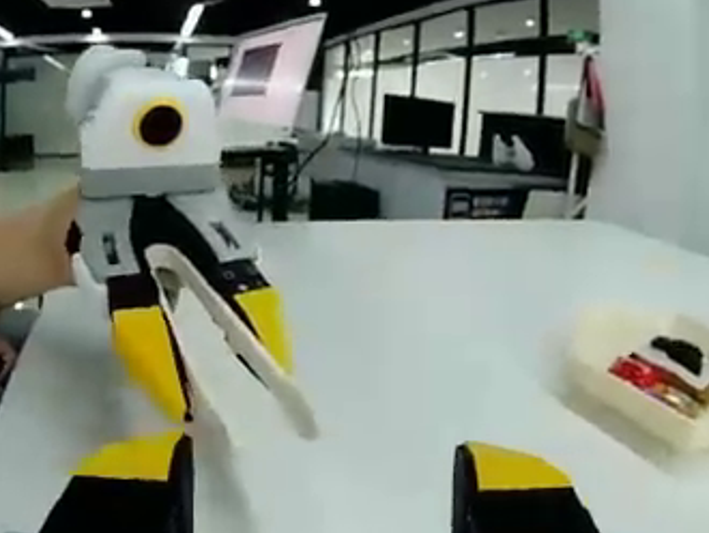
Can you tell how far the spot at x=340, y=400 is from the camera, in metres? 0.278
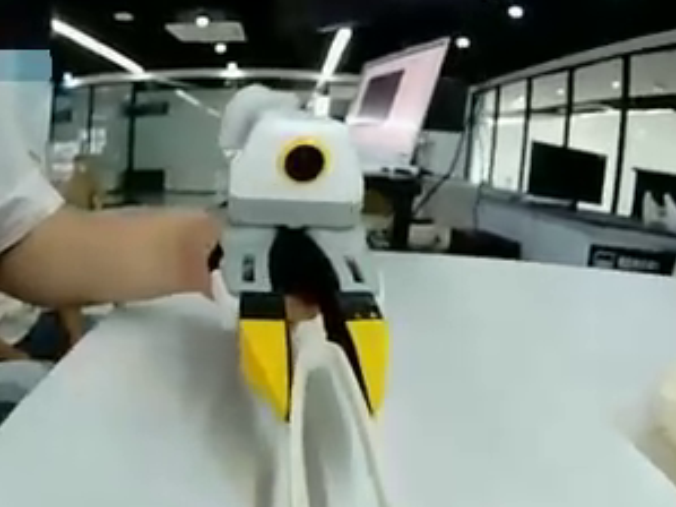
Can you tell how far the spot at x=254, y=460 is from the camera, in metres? 0.201
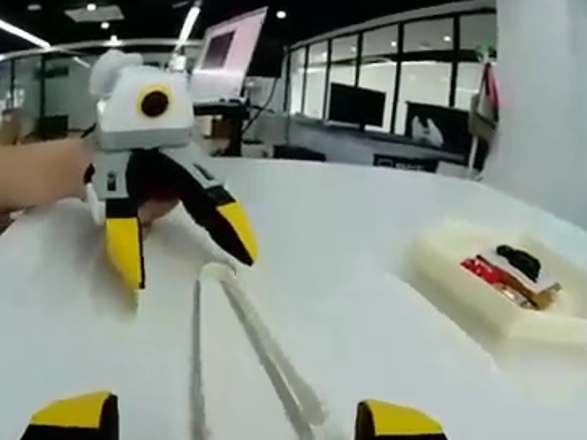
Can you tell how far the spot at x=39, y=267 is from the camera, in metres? 0.204
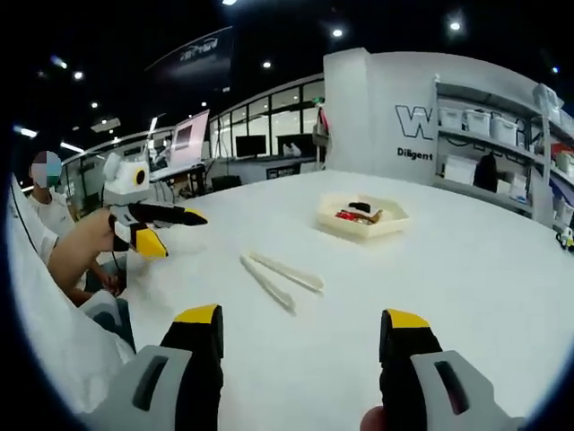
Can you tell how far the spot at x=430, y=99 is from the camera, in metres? 1.666
